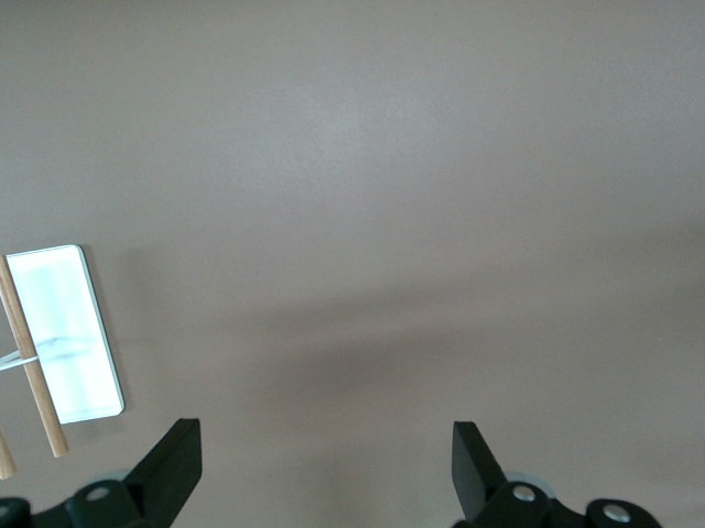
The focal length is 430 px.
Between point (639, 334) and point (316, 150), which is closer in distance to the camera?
point (316, 150)

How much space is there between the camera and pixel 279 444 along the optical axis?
59.5cm

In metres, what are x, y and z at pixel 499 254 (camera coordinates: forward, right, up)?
(0.552, 0.186, 0.018)

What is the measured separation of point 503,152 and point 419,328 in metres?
0.25

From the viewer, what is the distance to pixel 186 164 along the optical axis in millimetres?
535

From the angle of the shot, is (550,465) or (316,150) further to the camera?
(550,465)

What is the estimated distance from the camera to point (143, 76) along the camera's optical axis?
52.0 cm

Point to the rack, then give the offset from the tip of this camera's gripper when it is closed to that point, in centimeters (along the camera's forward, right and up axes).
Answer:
(42, 395), offset (33.9, -36.3, -8.9)

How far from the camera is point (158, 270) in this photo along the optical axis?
557 millimetres

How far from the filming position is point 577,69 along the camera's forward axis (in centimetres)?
51.6

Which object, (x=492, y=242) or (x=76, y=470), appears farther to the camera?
(x=76, y=470)

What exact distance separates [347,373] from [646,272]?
41.5cm

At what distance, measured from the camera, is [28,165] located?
1.763ft

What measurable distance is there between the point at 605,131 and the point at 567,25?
0.442 feet

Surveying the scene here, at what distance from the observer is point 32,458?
60.0cm

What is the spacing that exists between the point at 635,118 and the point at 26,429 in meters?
0.91

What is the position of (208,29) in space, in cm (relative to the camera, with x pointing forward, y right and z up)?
(51.1, -17.7, 29.0)

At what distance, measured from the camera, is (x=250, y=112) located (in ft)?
1.72
